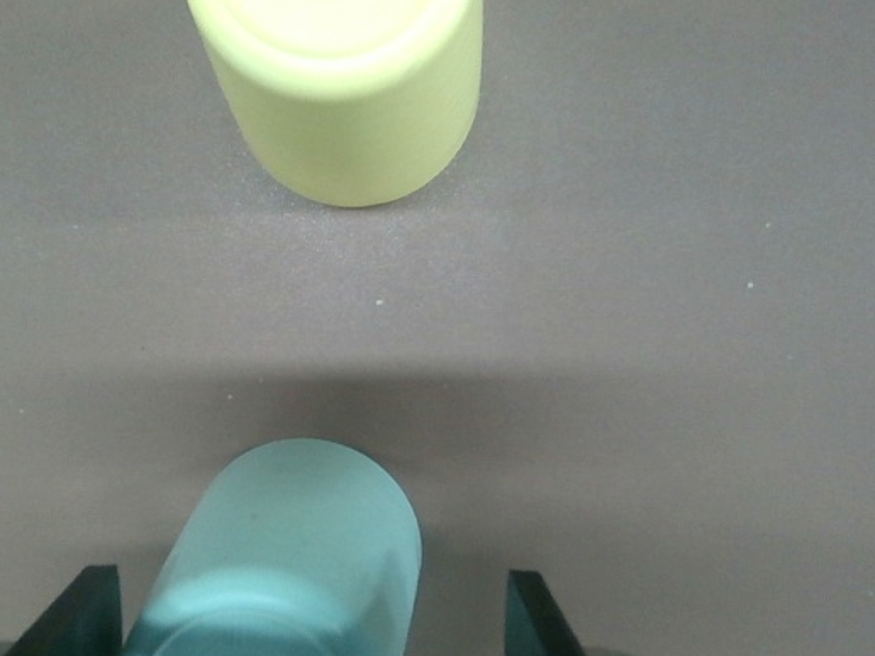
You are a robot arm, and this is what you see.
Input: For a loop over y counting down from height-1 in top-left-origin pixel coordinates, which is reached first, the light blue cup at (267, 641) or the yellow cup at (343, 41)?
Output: The light blue cup.
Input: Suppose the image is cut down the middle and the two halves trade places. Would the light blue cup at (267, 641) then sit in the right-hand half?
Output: Yes.
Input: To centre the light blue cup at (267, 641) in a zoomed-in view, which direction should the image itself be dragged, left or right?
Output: Right.
